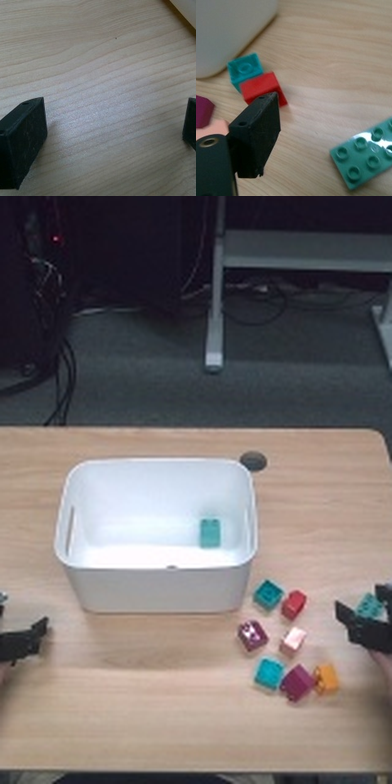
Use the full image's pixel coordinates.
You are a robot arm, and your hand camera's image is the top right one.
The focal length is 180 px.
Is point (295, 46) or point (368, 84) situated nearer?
point (368, 84)

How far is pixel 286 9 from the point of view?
28.2 centimetres

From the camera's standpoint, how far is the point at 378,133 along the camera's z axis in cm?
13.0

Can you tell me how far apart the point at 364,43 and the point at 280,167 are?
0.542ft

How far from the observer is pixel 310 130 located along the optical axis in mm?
157

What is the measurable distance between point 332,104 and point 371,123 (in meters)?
0.040

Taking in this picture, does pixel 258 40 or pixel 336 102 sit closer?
pixel 336 102

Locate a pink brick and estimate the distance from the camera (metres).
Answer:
(216,128), 0.137 metres

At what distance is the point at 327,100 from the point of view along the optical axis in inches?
6.73

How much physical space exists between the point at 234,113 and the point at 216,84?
5.1cm

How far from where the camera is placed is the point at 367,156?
0.406 feet

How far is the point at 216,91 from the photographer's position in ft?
0.689

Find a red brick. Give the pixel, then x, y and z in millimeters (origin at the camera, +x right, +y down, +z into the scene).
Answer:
[261,87], at (-26, -9, 156)

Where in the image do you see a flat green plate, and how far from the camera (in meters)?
(371, 150), 0.125 meters

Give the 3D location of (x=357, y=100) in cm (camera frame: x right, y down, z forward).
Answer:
(6.1, 0.3, 16.3)

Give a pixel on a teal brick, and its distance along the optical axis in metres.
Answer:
(244, 68), 0.195 metres

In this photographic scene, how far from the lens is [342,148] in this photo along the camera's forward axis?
0.128 metres

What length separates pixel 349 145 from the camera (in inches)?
5.11

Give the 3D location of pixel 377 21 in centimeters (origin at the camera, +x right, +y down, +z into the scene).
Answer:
(11.2, -10.3, 22.3)

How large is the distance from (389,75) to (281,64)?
121 millimetres

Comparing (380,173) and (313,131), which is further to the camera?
(313,131)
